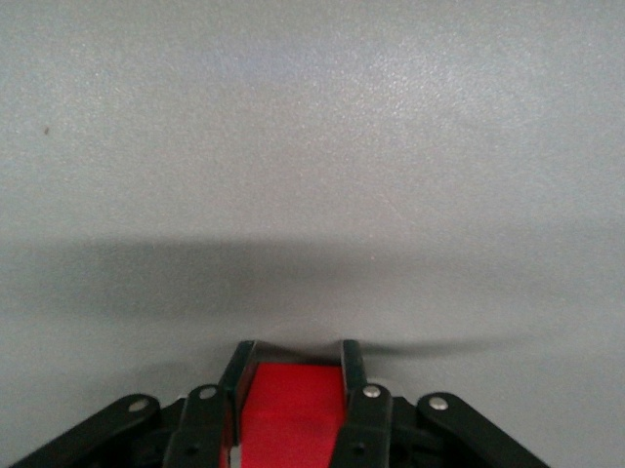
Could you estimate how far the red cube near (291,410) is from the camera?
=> The camera is separated from the red cube near (291,410) by 12.5 cm.
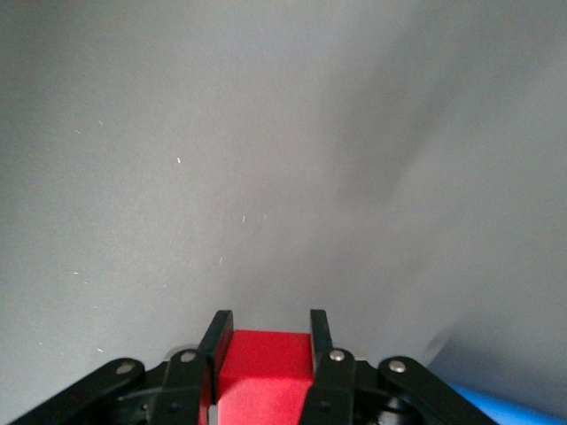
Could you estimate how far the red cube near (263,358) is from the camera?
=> The camera is separated from the red cube near (263,358) by 13.7 cm.
